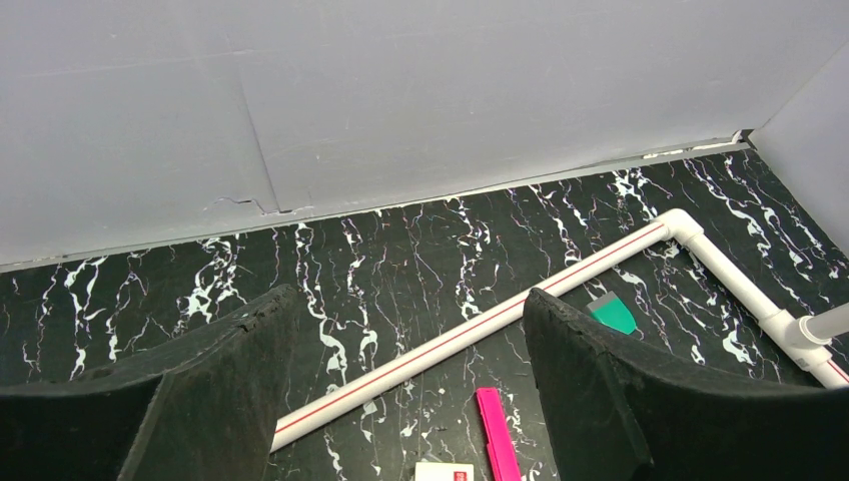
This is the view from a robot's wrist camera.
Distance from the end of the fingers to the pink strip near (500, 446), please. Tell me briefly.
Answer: Around 34.3cm, I'd say.
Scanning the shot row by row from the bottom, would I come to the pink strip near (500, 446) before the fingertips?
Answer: Yes.
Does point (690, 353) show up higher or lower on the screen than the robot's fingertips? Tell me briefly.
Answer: In the photo, point (690, 353) appears lower than the robot's fingertips.
